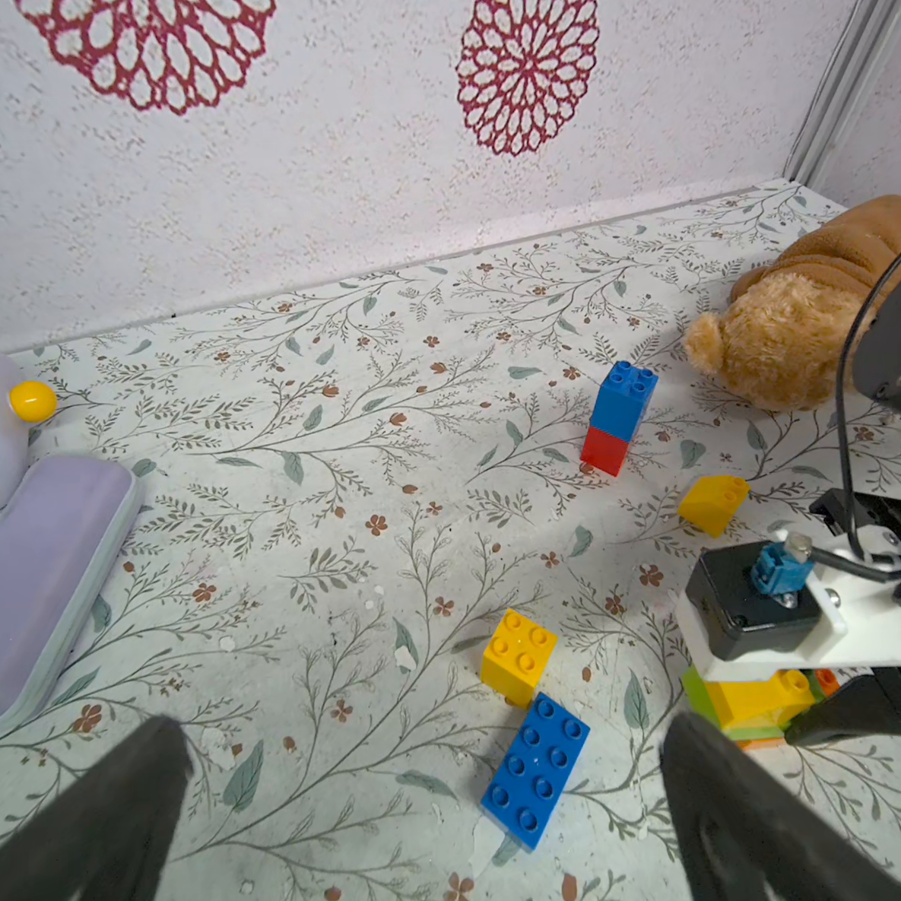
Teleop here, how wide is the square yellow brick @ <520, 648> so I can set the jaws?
about 3.1cm
